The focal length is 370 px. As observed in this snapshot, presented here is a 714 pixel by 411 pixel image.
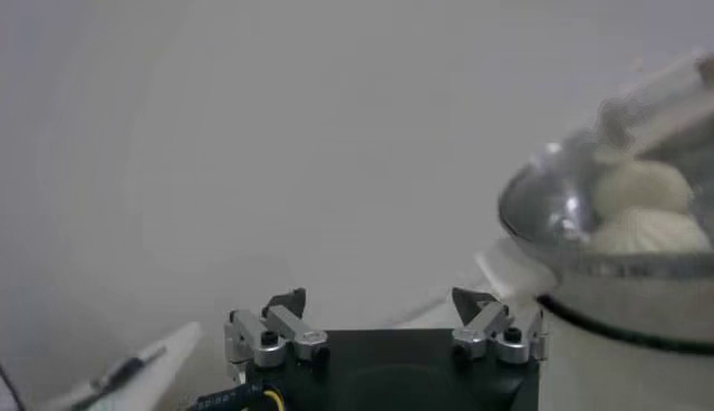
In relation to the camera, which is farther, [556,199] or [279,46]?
[279,46]

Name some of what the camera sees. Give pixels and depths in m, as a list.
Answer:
- covered steamer [625, 261]: 0.214 m

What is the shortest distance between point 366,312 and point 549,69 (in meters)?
0.514

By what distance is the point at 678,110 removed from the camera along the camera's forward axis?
37.2 centimetres

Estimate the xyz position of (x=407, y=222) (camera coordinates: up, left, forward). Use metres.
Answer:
(-0.024, -0.082, 0.640)

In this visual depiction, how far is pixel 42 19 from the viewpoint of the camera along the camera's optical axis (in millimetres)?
561

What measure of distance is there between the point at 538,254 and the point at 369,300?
1.458ft

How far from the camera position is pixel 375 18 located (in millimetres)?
553

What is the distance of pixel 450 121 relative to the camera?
23.33 inches

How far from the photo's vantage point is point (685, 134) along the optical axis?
0.369m

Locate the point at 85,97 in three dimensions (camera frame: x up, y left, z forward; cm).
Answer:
(18.1, 44.8, 59.0)

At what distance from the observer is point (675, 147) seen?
0.375 metres

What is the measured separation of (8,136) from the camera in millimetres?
608

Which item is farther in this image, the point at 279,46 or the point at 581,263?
the point at 279,46

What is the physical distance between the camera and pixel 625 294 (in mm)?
229

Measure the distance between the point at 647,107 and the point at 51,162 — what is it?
86.7 cm

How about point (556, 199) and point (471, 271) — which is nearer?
point (556, 199)

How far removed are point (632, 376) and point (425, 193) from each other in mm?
397
